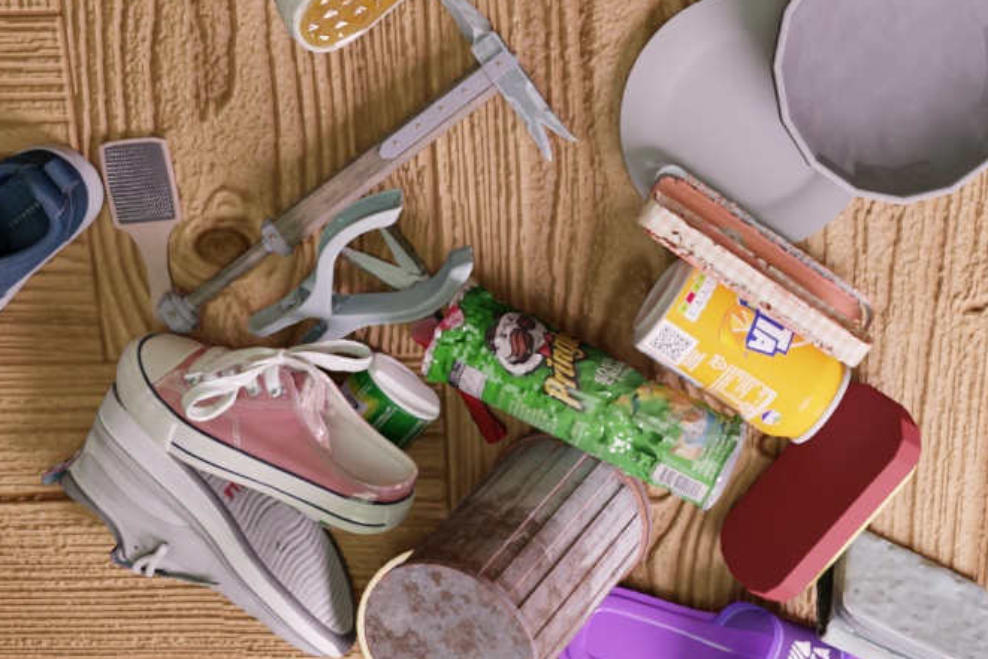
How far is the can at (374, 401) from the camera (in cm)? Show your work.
Edges: (310, 344), (415, 437)
Real size across the line of sight: about 10.2 cm
Apparent size = sqrt((415 - 310)^2 + (437 - 344)^2) = 140 px
Focal length: about 1370 px
Distance from the camera = focal length * real size / apparent size = 1370 * 10.2 / 140 = 99.8 cm
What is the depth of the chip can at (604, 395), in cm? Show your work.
Edges: (434, 329), (734, 469)
Real size across the line of sight: about 22.9 cm
Apparent size = sqrt((734 - 434)^2 + (469 - 329)^2) = 331 px
Distance from the camera = focal length * real size / apparent size = 1370 * 22.9 / 331 = 94.8 cm
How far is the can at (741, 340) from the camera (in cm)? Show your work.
Edges: (648, 294), (831, 416)
Real size across the line of sight: about 15.4 cm
Apparent size = sqrt((831 - 648)^2 + (416 - 294)^2) = 220 px
Distance from the camera = focal length * real size / apparent size = 1370 * 15.4 / 220 = 95.9 cm
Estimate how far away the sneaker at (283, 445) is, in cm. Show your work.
Edges: (126, 346), (418, 472)
Real size across the line of sight: about 21.5 cm
Apparent size = sqrt((418 - 126)^2 + (472 - 346)^2) = 318 px
Distance from the camera = focal length * real size / apparent size = 1370 * 21.5 / 318 = 92.6 cm
